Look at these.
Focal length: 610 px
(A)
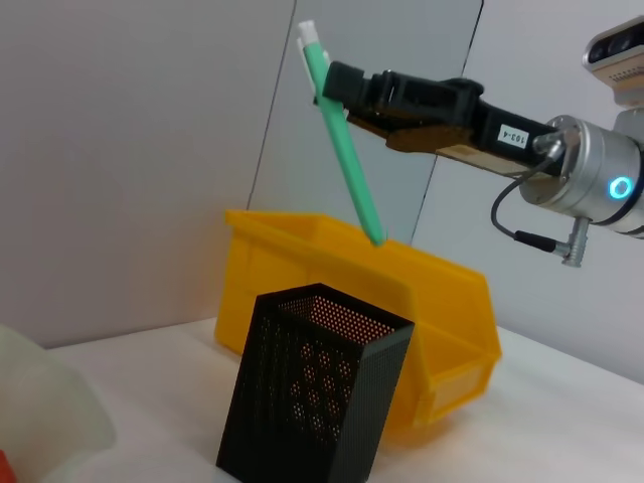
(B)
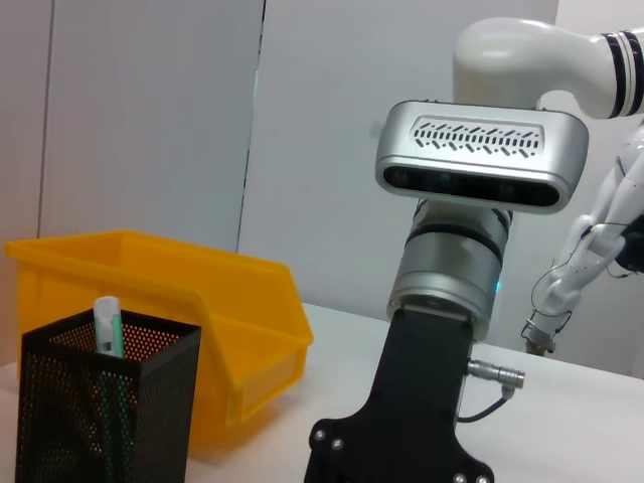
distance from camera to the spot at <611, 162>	2.350 metres
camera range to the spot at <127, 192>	0.664 metres
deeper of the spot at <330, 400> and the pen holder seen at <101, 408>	the spot at <330, 400>
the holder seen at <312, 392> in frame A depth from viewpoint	0.328 metres
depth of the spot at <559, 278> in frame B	1.851 metres
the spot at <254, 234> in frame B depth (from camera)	0.925 metres
